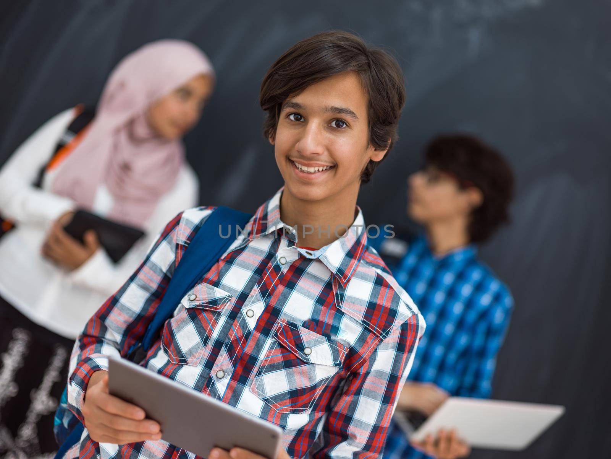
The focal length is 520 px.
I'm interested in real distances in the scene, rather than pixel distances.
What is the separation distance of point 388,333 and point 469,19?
198 centimetres

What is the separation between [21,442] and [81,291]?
27.2 inches

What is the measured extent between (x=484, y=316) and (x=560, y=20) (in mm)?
1524

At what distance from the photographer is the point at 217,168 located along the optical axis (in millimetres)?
2338

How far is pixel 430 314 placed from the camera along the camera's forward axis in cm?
218

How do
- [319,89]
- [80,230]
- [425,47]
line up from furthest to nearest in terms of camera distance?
[425,47]
[80,230]
[319,89]

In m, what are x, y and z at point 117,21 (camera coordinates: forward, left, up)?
(2.15, 0.78, 0.86)

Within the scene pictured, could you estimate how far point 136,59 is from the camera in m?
2.14

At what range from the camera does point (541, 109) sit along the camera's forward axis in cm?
260

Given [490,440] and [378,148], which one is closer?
[378,148]

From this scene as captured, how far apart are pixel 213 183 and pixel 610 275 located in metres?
2.15

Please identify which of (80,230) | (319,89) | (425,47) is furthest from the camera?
(425,47)

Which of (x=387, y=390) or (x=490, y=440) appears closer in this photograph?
(x=387, y=390)

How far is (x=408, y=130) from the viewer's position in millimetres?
2504

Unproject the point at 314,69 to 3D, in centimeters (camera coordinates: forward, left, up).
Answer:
(101, -2, 31)

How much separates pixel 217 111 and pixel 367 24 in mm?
792

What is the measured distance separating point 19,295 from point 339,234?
5.09ft

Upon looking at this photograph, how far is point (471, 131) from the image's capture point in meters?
2.57

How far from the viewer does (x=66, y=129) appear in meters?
2.10

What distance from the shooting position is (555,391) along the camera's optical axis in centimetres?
281

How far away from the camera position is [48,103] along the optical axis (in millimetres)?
2119

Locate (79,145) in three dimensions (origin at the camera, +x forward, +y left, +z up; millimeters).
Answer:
(2078, 901, 334)

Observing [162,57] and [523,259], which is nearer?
[162,57]
